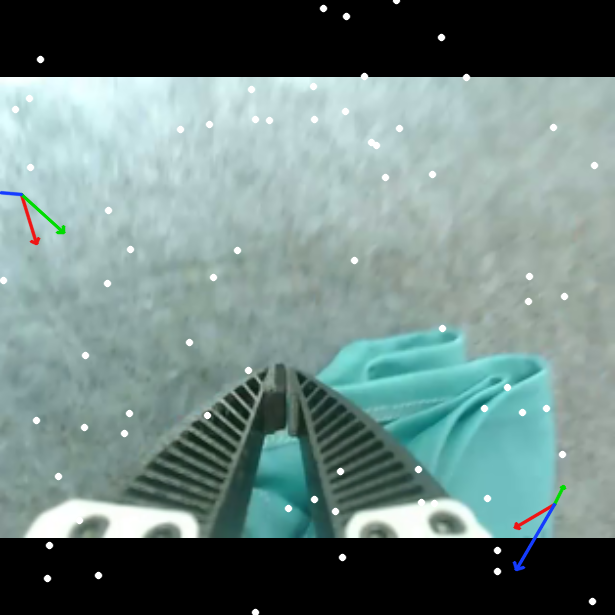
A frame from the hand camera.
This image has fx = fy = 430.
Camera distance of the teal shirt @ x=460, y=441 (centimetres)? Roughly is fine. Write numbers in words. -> Fourteen centimetres
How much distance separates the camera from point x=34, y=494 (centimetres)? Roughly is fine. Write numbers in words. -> Fifteen centimetres
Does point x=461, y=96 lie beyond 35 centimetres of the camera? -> Nope
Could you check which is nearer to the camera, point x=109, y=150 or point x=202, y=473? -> Point x=202, y=473
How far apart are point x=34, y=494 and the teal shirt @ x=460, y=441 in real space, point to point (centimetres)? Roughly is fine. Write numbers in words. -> Fifteen centimetres
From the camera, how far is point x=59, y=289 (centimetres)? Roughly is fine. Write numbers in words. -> Fifteen centimetres
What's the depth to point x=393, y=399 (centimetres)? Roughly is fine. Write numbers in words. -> Fifteen centimetres
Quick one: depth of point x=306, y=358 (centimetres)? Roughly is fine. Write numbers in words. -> Seventeen centimetres
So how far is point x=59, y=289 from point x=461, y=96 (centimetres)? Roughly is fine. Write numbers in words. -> Eighteen centimetres
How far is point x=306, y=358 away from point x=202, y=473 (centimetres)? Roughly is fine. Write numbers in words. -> Nine centimetres
